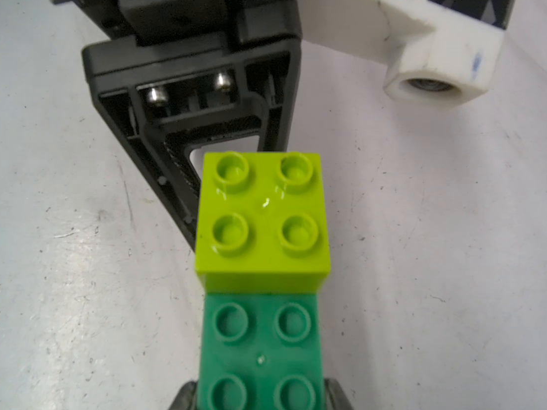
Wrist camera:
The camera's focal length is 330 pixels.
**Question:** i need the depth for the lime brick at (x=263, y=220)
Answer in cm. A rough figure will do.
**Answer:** 8 cm

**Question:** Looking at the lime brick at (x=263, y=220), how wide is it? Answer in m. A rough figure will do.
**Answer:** 0.03 m

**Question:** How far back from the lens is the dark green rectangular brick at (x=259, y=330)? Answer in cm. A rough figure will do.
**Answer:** 8 cm

